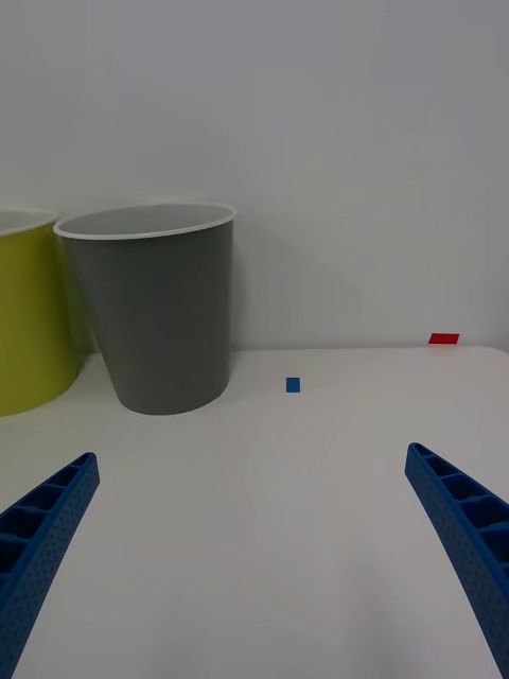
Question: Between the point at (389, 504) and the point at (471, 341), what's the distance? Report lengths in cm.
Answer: 38.0 centimeters

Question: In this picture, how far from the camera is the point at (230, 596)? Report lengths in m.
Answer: 0.315 meters

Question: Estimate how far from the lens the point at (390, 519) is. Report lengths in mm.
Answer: 372 millimeters

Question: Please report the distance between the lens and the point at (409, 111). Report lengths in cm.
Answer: 51.4 centimeters

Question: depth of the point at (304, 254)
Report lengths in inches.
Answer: 23.7 inches

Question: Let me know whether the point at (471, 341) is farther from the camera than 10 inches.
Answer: yes

